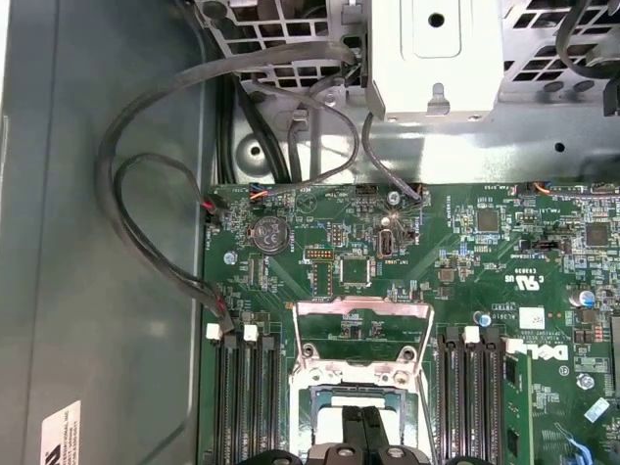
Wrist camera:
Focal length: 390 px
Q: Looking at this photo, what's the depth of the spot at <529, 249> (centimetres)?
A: About 20.8 cm from the camera.
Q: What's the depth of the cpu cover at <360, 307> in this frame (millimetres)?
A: It's roughly 211 mm from the lens.
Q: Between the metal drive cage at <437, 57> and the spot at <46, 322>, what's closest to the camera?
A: The spot at <46, 322> is nearer.
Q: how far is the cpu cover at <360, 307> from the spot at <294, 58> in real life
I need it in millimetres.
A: 128 mm
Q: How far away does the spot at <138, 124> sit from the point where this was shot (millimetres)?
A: Looks like 161 mm.
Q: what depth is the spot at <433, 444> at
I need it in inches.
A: I'd estimate 8.0 in.
